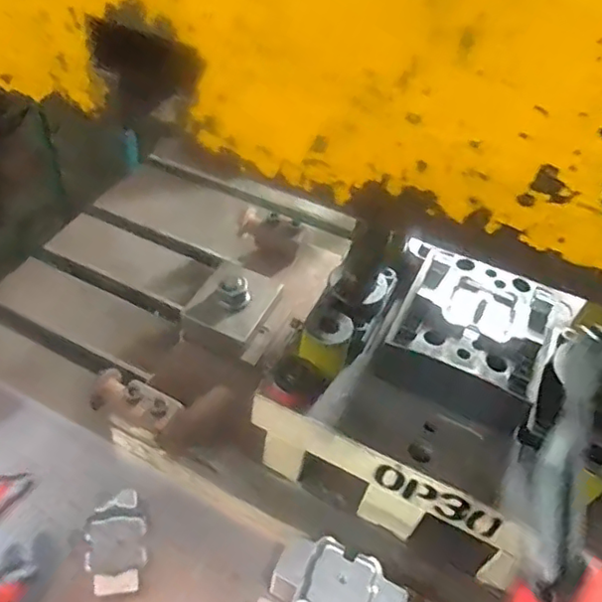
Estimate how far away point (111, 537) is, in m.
0.536
